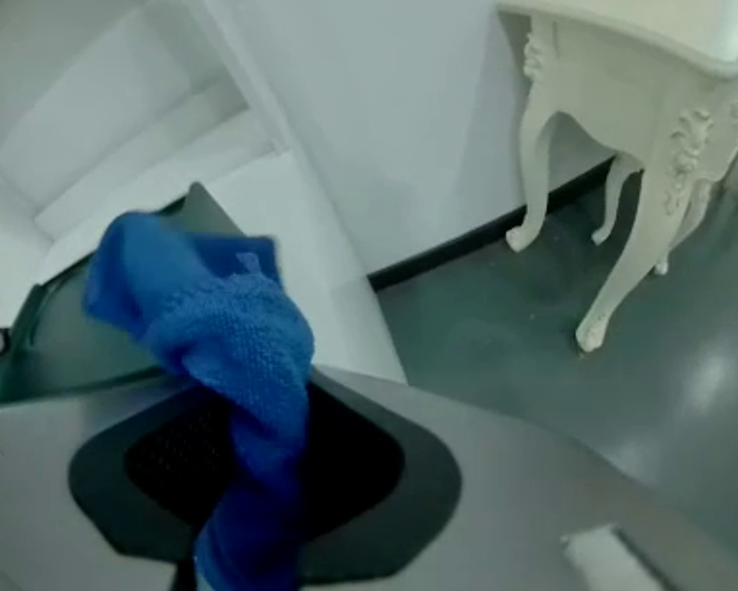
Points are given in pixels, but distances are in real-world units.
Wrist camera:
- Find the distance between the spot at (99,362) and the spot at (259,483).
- Going straight from the spot at (99,362) to the spot at (259,483) covers 12.5 cm.
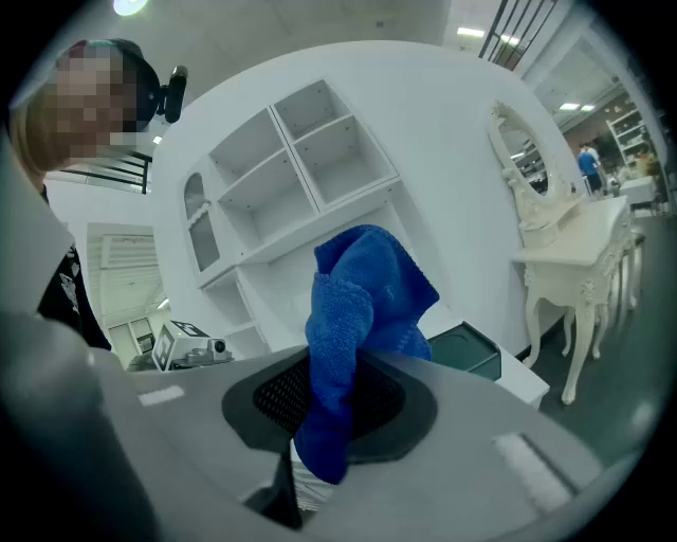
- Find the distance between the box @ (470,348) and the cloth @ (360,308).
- Going straight from the box @ (470,348) to the cloth @ (360,308) covers 33.7 cm.
